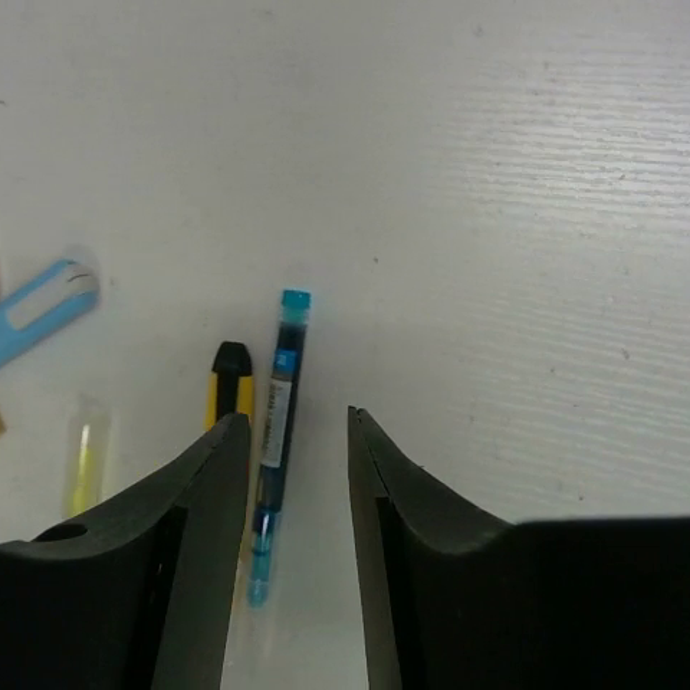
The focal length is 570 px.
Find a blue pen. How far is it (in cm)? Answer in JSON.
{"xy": [296, 302], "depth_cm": 18.7}
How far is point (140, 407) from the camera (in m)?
0.209
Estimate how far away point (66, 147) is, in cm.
20.3
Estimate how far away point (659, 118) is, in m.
0.160
